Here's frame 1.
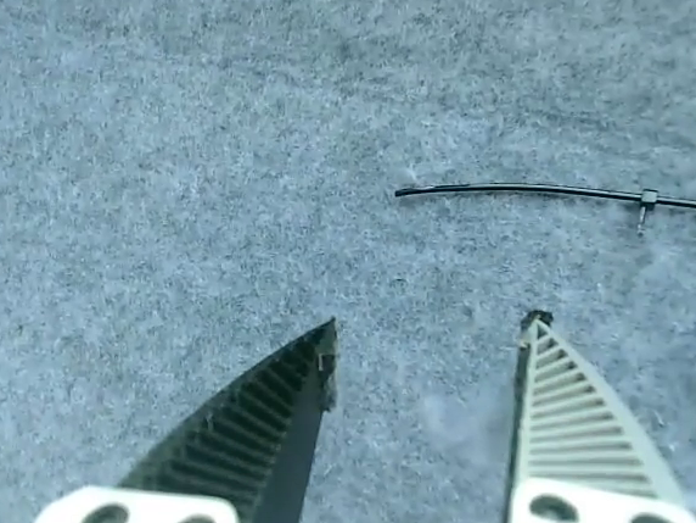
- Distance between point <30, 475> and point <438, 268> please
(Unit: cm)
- ~19.0 centimetres
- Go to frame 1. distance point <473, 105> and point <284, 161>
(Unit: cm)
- ~7.1 centimetres
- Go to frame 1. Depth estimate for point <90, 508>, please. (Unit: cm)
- ~7.6 centimetres
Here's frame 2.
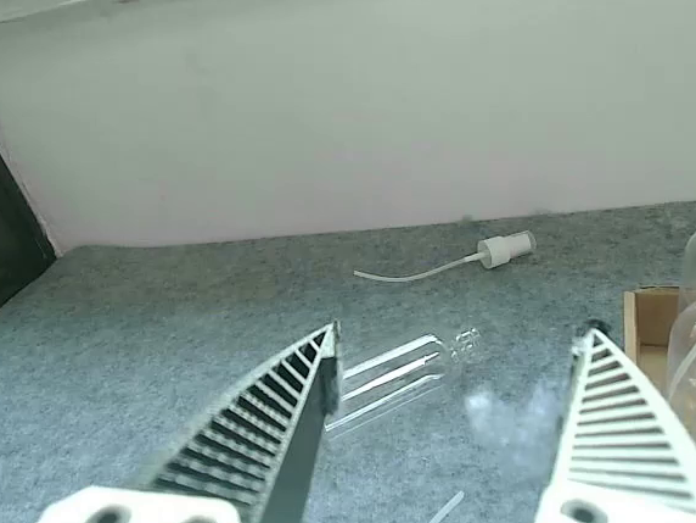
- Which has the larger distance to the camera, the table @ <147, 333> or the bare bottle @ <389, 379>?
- the table
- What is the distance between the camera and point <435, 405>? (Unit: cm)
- ~32.6 centimetres
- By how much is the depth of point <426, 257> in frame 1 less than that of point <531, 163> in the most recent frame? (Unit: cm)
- 27.6 centimetres
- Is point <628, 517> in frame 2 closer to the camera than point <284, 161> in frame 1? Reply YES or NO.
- YES
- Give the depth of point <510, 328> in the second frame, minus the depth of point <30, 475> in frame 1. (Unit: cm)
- 13.7 centimetres
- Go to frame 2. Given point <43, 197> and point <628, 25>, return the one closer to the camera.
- point <628, 25>
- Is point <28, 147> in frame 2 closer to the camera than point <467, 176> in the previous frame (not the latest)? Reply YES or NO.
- NO
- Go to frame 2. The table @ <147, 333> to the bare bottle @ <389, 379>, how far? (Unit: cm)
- ~21.6 centimetres
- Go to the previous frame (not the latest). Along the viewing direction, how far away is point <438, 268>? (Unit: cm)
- ~17.9 centimetres
